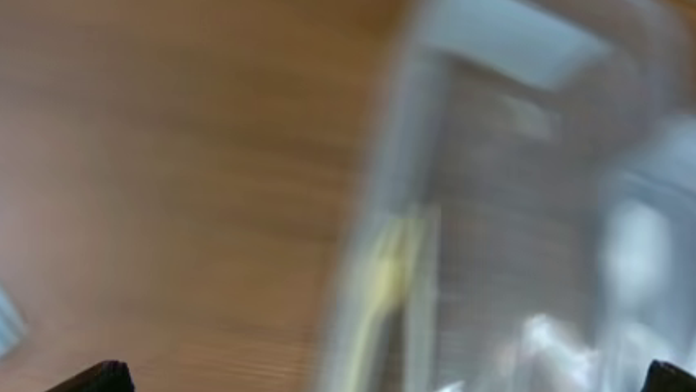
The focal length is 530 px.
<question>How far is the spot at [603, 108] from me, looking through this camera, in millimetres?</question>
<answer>About 320 mm.</answer>
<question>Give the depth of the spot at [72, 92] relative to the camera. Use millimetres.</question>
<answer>About 272 mm.</answer>
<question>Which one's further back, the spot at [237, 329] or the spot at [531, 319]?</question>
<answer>The spot at [531, 319].</answer>
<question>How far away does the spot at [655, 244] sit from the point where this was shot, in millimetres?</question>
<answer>About 335 mm.</answer>
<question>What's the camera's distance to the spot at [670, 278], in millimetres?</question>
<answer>About 328 mm.</answer>
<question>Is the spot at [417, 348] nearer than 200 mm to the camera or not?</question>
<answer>No.</answer>
